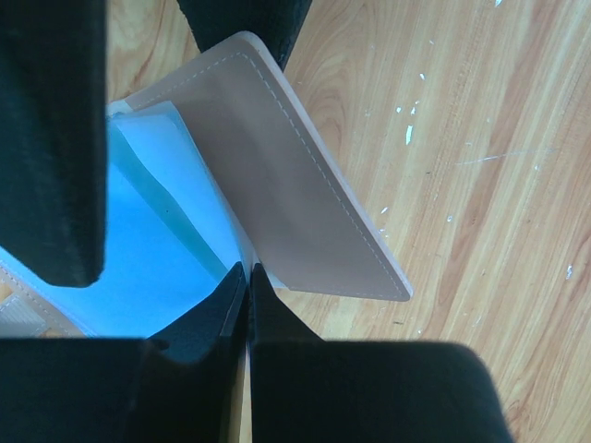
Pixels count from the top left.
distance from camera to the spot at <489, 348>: 10in
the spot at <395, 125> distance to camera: 7in
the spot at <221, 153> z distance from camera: 5in
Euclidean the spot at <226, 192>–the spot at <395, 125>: 4in
